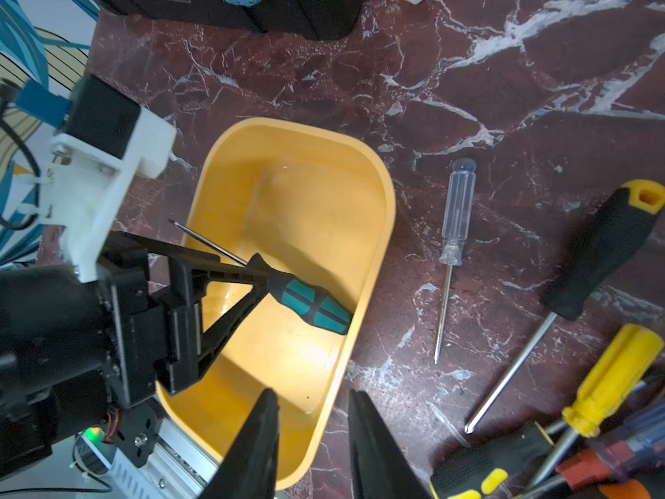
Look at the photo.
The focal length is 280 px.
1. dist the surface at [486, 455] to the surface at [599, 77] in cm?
25.0
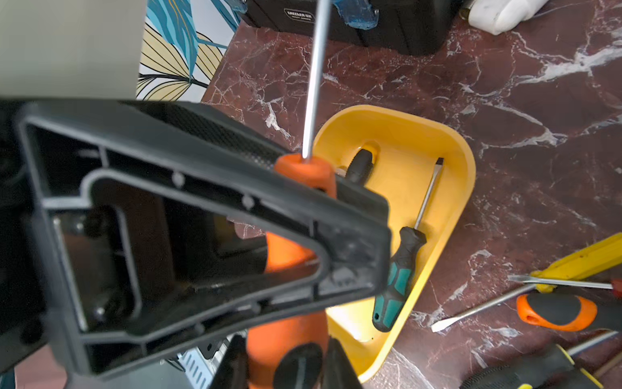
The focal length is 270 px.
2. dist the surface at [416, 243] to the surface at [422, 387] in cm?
12.8
